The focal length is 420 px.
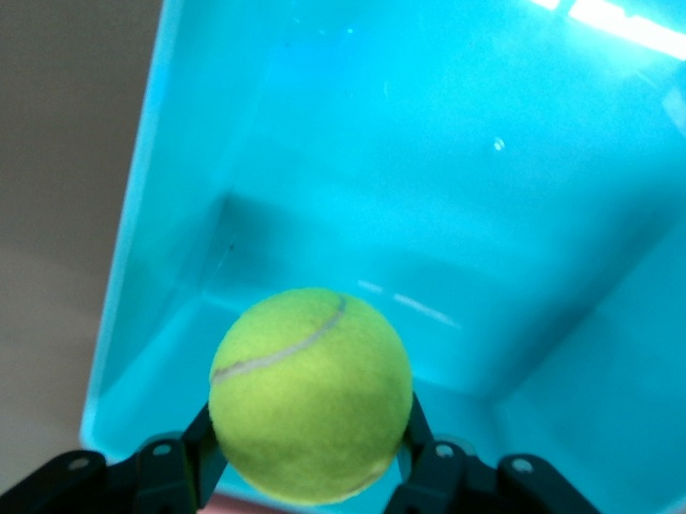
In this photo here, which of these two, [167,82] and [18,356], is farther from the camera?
[18,356]

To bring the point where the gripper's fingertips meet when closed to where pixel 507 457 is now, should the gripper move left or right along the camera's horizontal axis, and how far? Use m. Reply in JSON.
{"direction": "right", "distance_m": 0.054}

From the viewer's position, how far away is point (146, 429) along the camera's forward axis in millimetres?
173

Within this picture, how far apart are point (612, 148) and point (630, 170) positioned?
16mm

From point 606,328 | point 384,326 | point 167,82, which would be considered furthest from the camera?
point 606,328

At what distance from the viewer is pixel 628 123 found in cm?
18.1

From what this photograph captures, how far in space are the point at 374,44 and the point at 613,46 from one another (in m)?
0.097

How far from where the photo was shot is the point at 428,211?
0.205m

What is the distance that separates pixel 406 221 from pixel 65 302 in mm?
202

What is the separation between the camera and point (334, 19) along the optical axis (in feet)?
0.543

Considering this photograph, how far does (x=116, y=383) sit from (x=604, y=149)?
0.756 feet

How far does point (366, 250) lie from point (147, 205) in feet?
0.397

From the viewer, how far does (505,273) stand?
0.221 m

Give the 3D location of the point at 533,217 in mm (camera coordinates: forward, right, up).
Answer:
(205, 93, 20)

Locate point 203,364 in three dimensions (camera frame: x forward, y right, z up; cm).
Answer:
(20.7, -7.1, -5.3)

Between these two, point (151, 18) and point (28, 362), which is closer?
point (151, 18)

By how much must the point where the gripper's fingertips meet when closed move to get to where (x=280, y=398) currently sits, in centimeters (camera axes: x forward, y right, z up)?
(-4.6, -0.8, 2.0)

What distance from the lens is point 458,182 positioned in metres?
0.197

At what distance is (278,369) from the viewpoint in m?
0.119

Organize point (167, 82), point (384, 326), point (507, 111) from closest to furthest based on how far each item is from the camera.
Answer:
point (167, 82) < point (384, 326) < point (507, 111)

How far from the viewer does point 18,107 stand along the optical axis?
18.3 cm

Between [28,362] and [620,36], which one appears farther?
[28,362]

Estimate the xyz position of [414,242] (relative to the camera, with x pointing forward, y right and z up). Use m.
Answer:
(0.214, 0.035, 0.008)

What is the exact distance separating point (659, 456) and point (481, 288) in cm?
10.7

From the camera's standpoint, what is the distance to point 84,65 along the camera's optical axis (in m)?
0.173

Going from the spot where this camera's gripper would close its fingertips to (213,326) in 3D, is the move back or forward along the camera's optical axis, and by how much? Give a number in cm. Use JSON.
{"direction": "forward", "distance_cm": 6.1}

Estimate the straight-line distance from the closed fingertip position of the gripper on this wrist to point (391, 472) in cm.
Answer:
6.9
